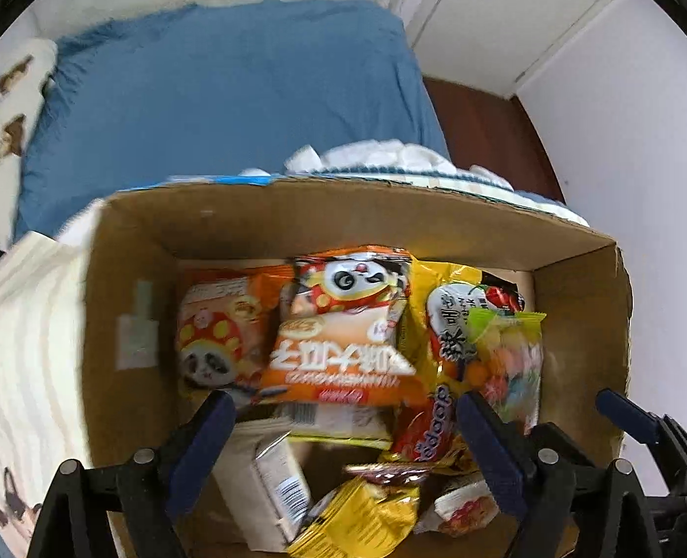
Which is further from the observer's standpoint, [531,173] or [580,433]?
[531,173]

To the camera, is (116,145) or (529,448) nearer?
(529,448)

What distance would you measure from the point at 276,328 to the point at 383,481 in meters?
0.128

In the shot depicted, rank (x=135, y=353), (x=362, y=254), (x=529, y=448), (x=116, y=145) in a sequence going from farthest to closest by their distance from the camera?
(x=116, y=145) > (x=362, y=254) > (x=135, y=353) > (x=529, y=448)

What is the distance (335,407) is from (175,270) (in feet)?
0.476

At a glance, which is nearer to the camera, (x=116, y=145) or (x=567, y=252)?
(x=567, y=252)

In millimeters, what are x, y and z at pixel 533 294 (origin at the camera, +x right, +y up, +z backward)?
(187, -12, -256)

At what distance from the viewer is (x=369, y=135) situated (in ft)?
2.163

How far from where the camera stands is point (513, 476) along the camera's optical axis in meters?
0.060

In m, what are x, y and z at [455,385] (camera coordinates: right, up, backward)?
(0.075, -0.070, -0.184)

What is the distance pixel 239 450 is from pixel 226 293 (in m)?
0.096

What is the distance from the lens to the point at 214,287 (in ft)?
0.572

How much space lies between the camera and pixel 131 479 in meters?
0.052

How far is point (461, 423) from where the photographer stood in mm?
99

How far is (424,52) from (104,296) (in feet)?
5.917

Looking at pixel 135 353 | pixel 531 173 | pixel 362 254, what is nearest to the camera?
pixel 135 353

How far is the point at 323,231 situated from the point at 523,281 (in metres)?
0.204

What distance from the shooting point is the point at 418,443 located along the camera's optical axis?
7.10 inches

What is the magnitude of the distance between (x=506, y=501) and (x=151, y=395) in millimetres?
189

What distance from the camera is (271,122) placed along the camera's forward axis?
0.635 meters

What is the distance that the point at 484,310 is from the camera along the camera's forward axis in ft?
0.579

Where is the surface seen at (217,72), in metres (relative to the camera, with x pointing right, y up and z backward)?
(-0.341, 0.579, -0.639)

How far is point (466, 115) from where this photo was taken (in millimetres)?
1441
